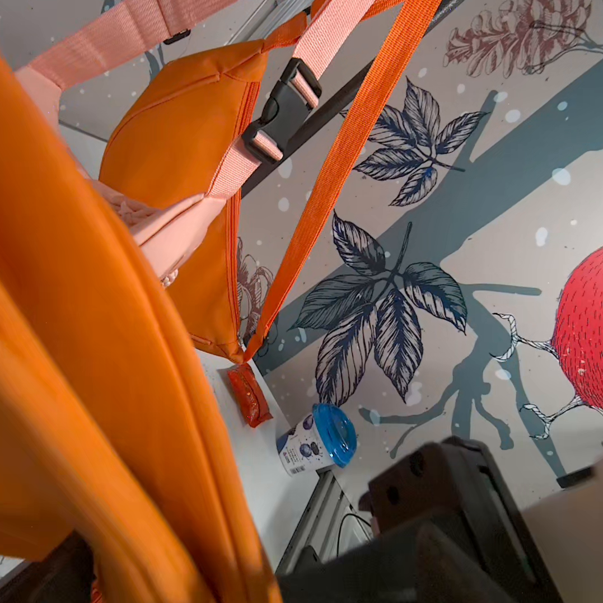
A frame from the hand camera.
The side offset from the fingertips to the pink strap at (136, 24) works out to 9.7 centimetres to the left.
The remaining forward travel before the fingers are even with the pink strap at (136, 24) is 33.4 centimetres.
